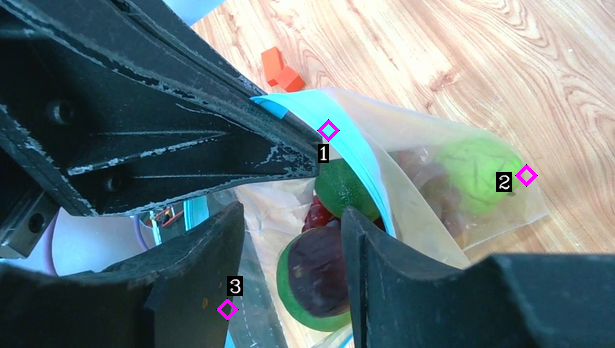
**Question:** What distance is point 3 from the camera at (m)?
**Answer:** 0.119 meters

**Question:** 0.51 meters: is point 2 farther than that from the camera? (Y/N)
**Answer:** N

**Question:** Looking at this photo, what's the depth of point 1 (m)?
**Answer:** 0.096 meters

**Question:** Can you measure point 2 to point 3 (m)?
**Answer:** 0.302 meters

